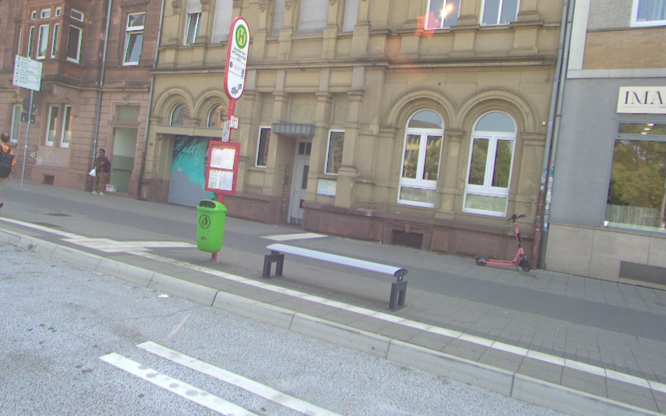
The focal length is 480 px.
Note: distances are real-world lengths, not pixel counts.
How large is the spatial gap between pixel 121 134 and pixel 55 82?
3128 mm

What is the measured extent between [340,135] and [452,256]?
16.7 ft

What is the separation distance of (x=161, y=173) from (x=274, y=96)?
583 cm

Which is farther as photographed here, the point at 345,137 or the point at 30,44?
the point at 30,44

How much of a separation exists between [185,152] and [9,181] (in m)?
8.50

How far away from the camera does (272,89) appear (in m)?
14.9

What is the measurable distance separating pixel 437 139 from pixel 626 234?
6.40 metres

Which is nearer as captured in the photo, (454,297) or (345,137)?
(454,297)

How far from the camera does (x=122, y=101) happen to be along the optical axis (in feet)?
60.2

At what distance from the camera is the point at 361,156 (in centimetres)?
1356

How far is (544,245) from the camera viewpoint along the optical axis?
11.7 metres

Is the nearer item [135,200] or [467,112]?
[467,112]

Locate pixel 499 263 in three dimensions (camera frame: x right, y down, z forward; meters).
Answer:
(3.67, 1.17, 11.11)

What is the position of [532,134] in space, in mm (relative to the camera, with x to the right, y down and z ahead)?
(4702, -1695, 11875)

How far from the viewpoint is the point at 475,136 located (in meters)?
12.9

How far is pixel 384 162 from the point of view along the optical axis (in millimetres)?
13538

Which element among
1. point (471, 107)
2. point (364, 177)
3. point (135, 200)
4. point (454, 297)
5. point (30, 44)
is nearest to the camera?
point (454, 297)

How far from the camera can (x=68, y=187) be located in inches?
758

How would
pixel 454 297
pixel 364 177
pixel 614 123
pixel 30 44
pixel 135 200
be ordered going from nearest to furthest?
pixel 454 297
pixel 614 123
pixel 364 177
pixel 135 200
pixel 30 44

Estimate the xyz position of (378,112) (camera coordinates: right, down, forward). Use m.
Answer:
(1.24, -2.56, 13.39)

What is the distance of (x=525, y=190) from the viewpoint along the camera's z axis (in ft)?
39.6

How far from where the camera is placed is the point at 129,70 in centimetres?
1813

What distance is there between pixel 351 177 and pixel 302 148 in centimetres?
571
